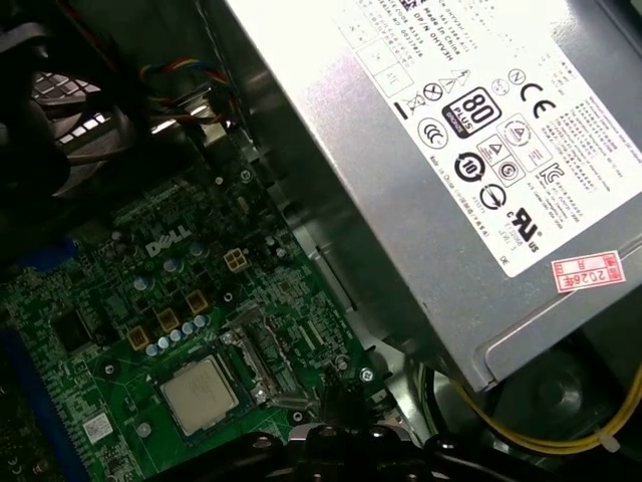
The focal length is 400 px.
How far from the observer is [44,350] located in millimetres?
219

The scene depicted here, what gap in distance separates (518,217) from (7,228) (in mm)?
189

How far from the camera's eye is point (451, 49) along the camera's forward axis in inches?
3.66

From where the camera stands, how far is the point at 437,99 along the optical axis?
0.299 ft

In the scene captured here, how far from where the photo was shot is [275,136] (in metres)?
0.144

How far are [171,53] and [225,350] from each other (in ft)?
0.487

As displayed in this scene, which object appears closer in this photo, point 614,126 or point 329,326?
point 614,126

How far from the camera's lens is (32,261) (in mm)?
214

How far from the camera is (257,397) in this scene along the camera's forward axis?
215mm

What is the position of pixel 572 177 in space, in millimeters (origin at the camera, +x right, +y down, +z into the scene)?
(57, -15, 89)

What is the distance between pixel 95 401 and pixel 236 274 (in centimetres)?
10.2

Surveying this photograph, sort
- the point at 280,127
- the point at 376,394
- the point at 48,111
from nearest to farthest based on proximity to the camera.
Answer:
the point at 280,127, the point at 48,111, the point at 376,394

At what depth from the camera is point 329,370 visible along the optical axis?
21.7cm

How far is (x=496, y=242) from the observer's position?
86 mm

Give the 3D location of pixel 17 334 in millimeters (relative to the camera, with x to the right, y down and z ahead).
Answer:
(-169, 50, 218)

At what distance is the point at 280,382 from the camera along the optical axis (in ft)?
0.715

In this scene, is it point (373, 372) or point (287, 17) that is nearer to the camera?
point (287, 17)

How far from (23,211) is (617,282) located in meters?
0.205

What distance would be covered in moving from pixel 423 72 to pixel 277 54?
0.035 metres

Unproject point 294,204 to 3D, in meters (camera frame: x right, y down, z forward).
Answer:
(-0.016, -0.024, 0.232)

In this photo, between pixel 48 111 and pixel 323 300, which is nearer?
pixel 48 111

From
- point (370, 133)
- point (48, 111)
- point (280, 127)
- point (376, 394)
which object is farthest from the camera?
point (376, 394)

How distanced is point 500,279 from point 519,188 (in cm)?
2.1
